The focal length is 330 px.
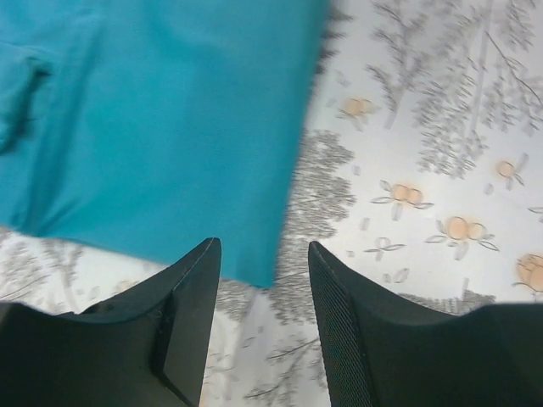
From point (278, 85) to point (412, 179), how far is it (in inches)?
3.98

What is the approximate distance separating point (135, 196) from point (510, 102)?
0.235 metres

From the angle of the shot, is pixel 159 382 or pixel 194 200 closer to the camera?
pixel 159 382

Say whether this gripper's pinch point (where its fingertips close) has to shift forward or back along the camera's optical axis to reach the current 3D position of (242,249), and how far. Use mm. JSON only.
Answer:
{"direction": "forward", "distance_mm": 52}

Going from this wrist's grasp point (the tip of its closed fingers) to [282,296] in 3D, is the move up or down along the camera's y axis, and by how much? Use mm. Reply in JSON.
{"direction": "down", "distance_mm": 36}

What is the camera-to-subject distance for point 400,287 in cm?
18.8

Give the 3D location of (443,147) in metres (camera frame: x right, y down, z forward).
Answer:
(0.105, -0.034, 0.194)

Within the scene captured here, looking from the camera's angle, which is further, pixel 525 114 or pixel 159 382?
pixel 525 114

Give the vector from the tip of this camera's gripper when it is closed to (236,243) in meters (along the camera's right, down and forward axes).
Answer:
(-0.016, 0.005, 0.054)

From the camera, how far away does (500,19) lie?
7.78 inches

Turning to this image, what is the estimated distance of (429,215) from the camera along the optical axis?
19.0 centimetres

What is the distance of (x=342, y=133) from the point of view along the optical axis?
0.207 m

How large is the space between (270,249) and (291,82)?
0.106 m

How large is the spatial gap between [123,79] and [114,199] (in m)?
0.085

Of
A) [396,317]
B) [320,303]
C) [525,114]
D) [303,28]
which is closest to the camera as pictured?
[396,317]

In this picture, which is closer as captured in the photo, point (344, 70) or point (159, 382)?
point (159, 382)

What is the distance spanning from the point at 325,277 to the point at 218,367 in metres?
0.135

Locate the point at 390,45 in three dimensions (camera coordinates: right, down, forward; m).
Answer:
(0.080, -0.102, 0.209)

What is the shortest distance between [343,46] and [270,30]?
0.049 m

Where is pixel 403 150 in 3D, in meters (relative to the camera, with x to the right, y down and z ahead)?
(0.083, -0.034, 0.198)

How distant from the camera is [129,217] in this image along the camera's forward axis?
8.60 inches

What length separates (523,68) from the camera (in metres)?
0.191

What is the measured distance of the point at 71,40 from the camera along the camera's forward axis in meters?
0.243

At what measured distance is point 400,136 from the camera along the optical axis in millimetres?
200

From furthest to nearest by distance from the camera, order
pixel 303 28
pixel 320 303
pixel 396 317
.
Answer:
pixel 303 28, pixel 320 303, pixel 396 317

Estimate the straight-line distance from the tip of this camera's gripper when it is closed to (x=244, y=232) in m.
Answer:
0.055

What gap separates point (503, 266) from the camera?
0.179 metres
